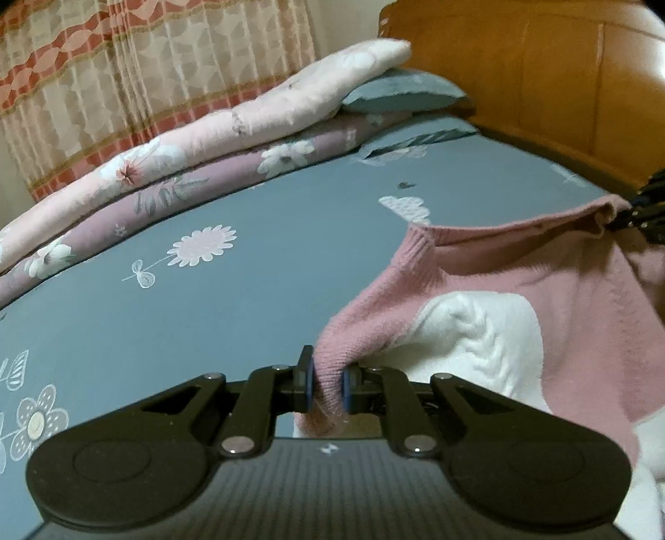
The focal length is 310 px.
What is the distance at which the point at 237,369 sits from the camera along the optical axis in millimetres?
337

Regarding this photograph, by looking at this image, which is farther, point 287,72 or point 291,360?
point 287,72

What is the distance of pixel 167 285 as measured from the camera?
0.486 metres

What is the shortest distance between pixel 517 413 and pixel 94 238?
91.3 cm

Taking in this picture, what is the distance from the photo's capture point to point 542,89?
23.14 inches

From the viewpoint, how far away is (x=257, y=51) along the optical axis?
1664 millimetres

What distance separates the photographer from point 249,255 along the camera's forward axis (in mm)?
514

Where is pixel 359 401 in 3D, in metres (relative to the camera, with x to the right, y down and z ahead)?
(0.010, 0.040, 0.098)

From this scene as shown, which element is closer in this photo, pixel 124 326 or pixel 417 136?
pixel 124 326

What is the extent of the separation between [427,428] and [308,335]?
0.991ft

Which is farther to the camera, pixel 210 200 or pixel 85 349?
pixel 210 200

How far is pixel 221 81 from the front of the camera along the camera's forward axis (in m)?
1.673

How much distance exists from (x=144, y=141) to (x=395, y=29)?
5.509ft

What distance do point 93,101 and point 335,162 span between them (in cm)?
190.3

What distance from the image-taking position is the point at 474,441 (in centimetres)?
5.8

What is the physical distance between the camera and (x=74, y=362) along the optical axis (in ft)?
1.215

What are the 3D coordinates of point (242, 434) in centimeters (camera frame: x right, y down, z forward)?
(-2.0, 3.6, 6.4)

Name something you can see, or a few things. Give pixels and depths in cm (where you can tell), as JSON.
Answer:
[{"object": "orange wooden headboard", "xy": [540, 74], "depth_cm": 56.7}, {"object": "long roll", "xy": [199, 145], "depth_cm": 69.1}, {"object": "white cable-knit panel", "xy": [491, 307]}]
